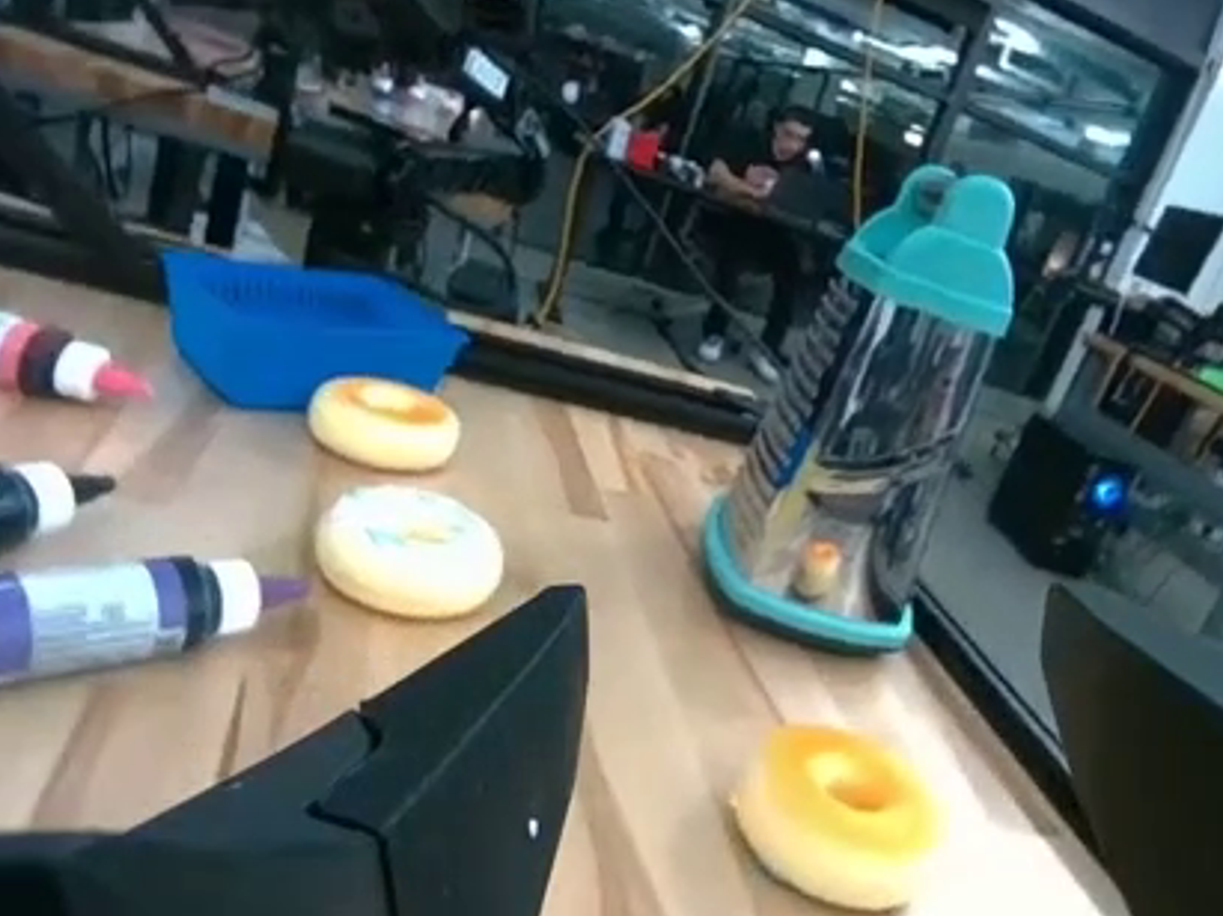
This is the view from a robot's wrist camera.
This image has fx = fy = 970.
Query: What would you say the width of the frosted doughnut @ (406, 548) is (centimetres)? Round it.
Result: 8 cm, roughly.
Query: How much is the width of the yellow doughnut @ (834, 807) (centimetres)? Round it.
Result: The yellow doughnut @ (834, 807): about 7 cm.
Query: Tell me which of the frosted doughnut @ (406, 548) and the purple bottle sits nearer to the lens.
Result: Should be the purple bottle.
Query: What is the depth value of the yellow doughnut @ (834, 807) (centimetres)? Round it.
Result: Looks like 35 cm.
